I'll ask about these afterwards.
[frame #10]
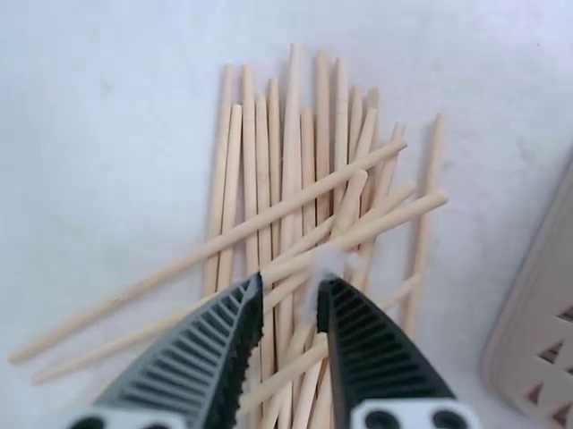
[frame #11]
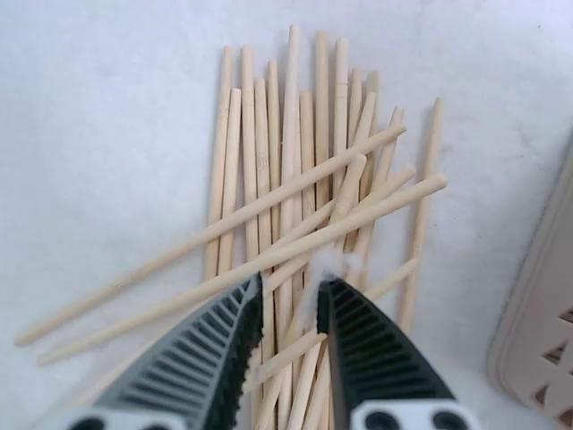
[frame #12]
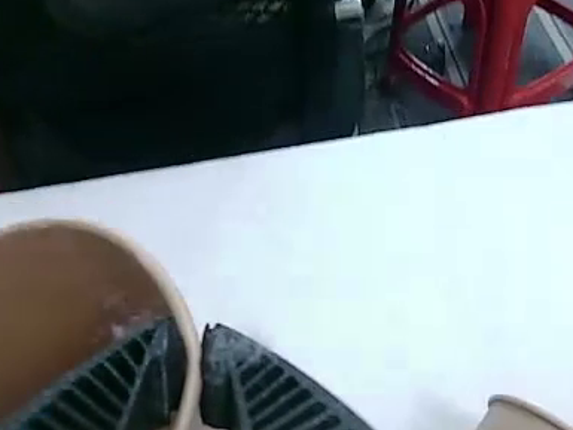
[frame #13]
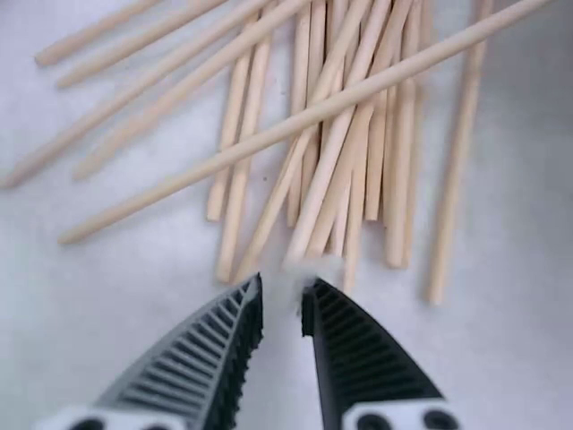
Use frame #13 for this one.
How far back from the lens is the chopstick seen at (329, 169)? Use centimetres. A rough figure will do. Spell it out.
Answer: Thirteen centimetres
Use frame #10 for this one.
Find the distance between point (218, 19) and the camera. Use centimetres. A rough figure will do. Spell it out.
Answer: Eighteen centimetres
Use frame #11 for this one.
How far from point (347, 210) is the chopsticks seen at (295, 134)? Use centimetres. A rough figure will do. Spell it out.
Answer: Four centimetres
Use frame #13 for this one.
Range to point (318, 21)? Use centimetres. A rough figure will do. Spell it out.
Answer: Fifteen centimetres
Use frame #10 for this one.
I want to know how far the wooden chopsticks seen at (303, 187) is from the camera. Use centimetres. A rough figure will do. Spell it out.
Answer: Seventeen centimetres
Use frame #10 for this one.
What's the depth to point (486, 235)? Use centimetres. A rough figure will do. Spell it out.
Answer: Seventeen centimetres
